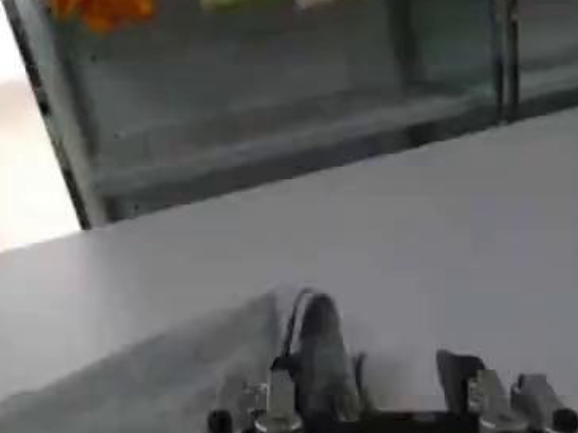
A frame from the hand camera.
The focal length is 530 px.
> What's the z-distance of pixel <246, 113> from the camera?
150.0 centimeters
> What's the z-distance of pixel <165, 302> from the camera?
41.6 centimeters
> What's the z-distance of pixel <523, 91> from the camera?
133.2 centimeters
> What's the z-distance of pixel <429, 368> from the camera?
27.9 centimeters
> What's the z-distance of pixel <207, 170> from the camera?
116.0 centimeters
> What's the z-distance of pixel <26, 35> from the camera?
93.2 centimeters
